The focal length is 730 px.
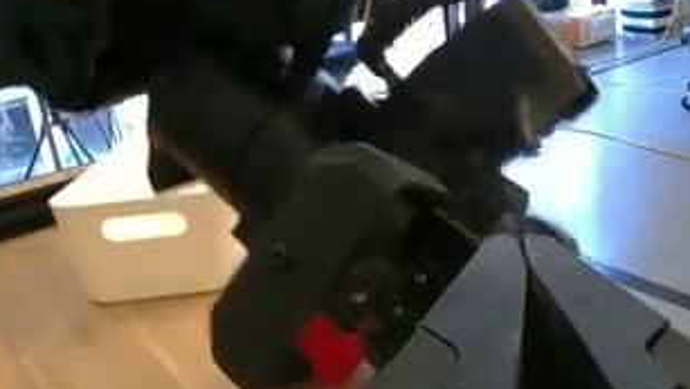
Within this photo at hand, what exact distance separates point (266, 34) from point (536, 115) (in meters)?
0.088

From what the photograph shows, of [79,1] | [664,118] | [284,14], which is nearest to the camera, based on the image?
[284,14]

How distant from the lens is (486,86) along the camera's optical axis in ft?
0.725

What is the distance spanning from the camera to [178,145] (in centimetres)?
25.5

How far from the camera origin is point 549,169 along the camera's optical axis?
10.431 ft

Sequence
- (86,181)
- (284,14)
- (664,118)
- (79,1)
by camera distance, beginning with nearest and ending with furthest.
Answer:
1. (284,14)
2. (79,1)
3. (86,181)
4. (664,118)

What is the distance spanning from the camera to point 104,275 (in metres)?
0.557

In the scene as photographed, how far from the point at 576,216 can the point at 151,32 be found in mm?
2618

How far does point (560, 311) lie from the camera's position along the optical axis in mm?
78

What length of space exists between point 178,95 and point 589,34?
501.5cm

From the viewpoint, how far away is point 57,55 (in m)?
0.262

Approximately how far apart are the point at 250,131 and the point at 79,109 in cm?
7.4

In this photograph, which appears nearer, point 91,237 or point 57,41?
point 57,41

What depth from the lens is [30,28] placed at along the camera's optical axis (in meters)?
0.269

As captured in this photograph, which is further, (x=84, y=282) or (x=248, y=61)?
(x=84, y=282)

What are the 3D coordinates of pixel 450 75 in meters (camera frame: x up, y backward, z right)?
(0.037, -0.225, 0.033)

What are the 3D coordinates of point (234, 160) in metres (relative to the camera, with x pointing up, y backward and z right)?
(0.011, -0.238, -0.034)

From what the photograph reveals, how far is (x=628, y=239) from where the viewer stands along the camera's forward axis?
2440 millimetres

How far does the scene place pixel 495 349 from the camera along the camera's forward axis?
69 mm

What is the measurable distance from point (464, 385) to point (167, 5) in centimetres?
21.6

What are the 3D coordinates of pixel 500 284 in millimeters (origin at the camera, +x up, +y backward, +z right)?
(-10, -84, 18)

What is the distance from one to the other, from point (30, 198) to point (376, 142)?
2.062 ft

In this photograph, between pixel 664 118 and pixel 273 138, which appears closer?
pixel 273 138
